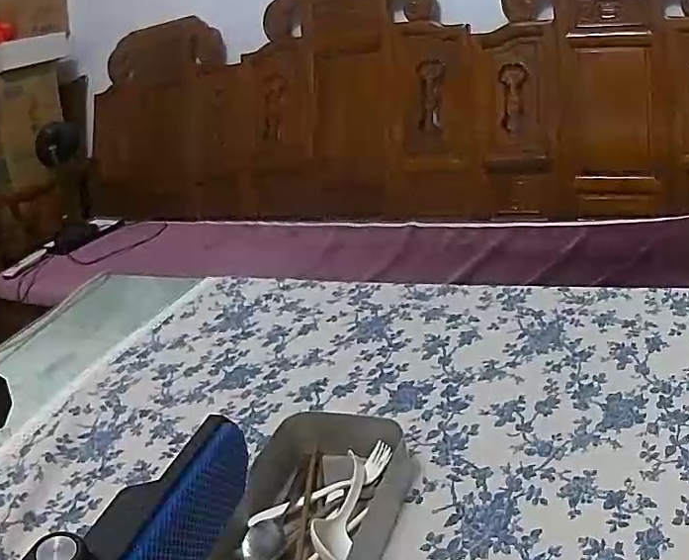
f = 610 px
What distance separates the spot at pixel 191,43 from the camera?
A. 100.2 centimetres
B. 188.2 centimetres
B. 188.2 centimetres
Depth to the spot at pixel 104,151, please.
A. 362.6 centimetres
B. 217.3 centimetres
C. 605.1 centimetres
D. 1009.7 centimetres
B. 217.3 centimetres
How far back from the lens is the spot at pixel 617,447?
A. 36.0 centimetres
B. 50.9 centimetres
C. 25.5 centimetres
B. 50.9 centimetres
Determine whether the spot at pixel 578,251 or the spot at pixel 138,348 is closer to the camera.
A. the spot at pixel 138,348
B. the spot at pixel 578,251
A. the spot at pixel 138,348
